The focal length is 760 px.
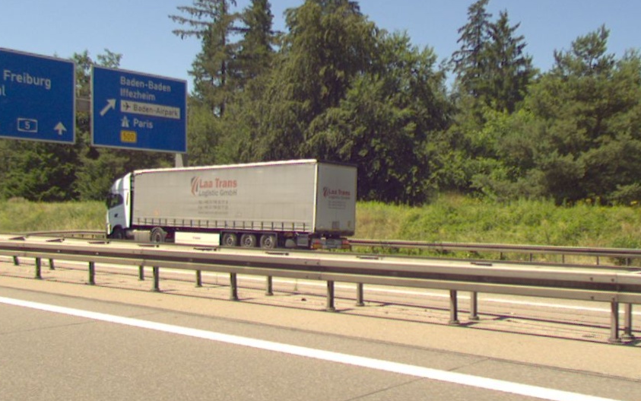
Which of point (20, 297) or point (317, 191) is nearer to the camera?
point (20, 297)

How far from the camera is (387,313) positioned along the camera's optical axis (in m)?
10.5

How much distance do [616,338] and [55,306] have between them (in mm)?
7802

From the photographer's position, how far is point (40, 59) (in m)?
40.2

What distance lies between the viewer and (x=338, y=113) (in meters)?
57.9

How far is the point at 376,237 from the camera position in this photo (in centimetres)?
3155

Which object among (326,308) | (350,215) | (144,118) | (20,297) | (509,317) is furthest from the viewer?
(144,118)

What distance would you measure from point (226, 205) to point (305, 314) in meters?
25.3

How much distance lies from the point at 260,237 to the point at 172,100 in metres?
16.2

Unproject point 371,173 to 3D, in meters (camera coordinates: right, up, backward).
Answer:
(2.08, 1.08, -31.13)

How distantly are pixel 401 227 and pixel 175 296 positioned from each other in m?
25.7

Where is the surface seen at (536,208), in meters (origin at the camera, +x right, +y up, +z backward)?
(9.60, -0.32, -33.94)

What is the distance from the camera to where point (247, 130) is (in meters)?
73.9

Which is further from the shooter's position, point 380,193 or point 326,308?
point 380,193

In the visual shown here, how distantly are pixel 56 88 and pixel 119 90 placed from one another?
4011 millimetres

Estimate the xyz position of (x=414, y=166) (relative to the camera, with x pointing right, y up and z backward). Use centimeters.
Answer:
(734, 260, -5939)

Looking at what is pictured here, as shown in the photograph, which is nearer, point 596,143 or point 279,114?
point 596,143

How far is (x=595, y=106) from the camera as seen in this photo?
37854 mm

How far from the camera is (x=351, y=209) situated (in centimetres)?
3023

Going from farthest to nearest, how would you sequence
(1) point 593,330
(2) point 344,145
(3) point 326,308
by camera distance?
(2) point 344,145 > (3) point 326,308 > (1) point 593,330

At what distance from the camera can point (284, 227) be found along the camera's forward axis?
3241cm

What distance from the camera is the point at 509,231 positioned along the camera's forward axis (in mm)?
33259

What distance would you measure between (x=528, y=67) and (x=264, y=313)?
57.3 m
